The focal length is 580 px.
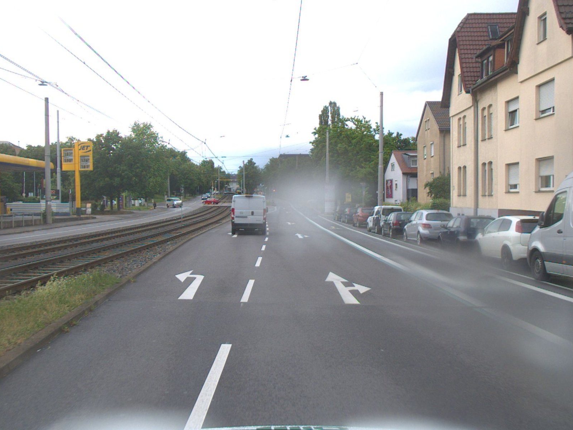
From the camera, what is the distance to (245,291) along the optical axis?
10.9 meters

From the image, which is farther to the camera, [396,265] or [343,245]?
[343,245]

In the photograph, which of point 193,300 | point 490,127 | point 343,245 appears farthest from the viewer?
point 490,127

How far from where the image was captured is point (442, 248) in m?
23.8

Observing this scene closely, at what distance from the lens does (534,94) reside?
27203mm

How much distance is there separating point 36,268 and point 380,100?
139 feet

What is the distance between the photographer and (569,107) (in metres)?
23.8

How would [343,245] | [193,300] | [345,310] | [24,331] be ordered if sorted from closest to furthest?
[24,331] → [345,310] → [193,300] → [343,245]

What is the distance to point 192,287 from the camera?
11242mm

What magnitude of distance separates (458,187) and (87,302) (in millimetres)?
34658

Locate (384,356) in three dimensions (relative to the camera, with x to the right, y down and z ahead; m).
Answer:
(1.06, 1.45, 6.30)

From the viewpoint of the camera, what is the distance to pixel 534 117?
27.3 meters

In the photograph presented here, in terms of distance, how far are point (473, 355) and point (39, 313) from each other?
5482mm

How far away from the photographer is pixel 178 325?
7.66 metres

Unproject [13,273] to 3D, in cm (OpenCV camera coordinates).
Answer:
(-662, 136, 1385)

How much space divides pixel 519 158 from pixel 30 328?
90.1 ft

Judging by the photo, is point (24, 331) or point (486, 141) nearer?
point (24, 331)

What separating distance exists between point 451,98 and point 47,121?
3480 centimetres

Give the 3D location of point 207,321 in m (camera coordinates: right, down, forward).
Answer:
(-1.10, 1.41, 8.04)

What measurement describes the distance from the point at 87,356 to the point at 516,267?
13.5 meters

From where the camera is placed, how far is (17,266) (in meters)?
15.9

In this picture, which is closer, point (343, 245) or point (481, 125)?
point (343, 245)

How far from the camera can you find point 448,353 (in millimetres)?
6501
